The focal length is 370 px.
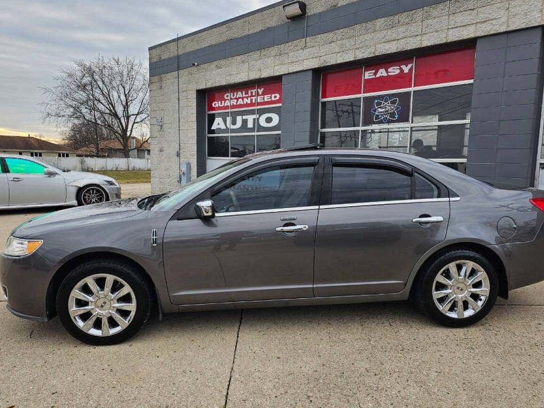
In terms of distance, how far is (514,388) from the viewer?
247 cm

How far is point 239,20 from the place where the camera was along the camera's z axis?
431 inches

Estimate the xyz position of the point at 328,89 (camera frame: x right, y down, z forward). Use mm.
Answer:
(1428, -2913, 9585)

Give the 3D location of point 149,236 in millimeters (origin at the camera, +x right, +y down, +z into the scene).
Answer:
(-983, 261, 2954)

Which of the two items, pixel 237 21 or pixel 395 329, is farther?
pixel 237 21

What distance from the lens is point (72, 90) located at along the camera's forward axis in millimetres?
37991

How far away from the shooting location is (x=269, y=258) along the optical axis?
10.0ft

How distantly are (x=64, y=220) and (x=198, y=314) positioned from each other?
149 centimetres

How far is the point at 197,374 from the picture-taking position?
262cm

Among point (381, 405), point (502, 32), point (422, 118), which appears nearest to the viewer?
point (381, 405)

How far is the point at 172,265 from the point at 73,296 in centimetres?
81

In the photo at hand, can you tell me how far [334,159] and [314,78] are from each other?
22.4 ft

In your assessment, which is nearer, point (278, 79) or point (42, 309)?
point (42, 309)

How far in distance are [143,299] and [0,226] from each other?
6.54 m

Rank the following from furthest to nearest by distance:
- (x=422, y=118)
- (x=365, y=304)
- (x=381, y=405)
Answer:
(x=422, y=118), (x=365, y=304), (x=381, y=405)

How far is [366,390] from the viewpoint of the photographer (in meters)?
2.45

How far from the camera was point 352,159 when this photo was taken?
3.38 meters

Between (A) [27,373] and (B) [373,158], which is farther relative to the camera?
(B) [373,158]

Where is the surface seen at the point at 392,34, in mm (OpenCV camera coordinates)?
(2590, -3652, 8121)

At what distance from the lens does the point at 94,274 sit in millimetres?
2900

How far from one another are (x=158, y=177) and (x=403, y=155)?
37.8 ft

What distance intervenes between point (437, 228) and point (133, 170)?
47.5 metres

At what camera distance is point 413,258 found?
3.22m
